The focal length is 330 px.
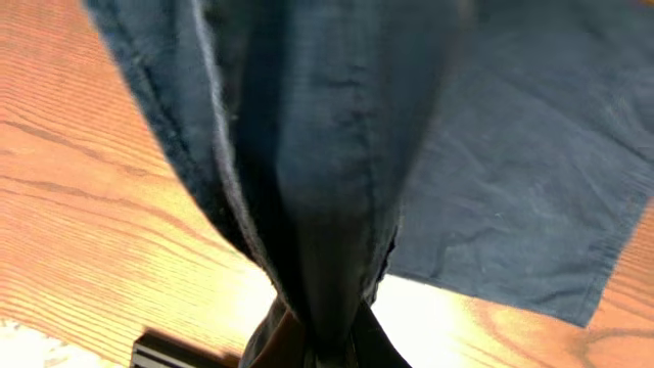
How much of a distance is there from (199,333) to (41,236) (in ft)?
0.783

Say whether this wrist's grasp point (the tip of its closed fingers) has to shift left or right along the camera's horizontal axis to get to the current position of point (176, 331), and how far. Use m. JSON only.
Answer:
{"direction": "left", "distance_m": 0.184}

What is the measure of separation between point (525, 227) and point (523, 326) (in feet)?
0.327

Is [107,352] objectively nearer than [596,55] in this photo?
No

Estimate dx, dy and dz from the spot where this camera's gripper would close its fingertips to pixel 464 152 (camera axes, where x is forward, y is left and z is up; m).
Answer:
(0.214, -0.127, 0.063)

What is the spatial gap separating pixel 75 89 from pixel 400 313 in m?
0.442

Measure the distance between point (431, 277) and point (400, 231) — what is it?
0.189ft

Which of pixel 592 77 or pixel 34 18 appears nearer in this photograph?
pixel 592 77

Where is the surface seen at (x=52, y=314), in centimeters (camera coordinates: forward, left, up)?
(42.8, 36.1, -16.9)

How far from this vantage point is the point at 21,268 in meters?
0.426

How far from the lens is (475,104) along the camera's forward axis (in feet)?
0.982

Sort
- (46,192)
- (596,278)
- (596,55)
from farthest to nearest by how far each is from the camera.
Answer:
1. (46,192)
2. (596,278)
3. (596,55)

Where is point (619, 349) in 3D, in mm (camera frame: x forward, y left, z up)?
(310, -273, -155)

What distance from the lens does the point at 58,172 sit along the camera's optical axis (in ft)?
1.303

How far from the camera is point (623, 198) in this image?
0.293 meters

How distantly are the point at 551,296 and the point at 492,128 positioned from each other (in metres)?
0.172

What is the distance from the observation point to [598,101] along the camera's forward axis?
0.287m

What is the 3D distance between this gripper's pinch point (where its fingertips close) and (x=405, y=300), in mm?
272

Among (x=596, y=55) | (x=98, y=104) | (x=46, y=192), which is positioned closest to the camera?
(x=596, y=55)

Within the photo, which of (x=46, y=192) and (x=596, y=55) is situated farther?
(x=46, y=192)

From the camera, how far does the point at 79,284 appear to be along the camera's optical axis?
1.357 feet

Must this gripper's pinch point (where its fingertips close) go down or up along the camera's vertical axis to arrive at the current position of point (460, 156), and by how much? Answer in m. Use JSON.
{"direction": "up", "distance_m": 0.060}

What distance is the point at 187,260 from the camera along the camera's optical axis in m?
0.381

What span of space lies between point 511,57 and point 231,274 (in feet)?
1.162

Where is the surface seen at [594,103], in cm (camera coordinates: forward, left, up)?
(28.8, -23.2, 7.1)

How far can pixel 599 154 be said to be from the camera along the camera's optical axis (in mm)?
293

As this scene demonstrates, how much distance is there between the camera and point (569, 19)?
0.279m
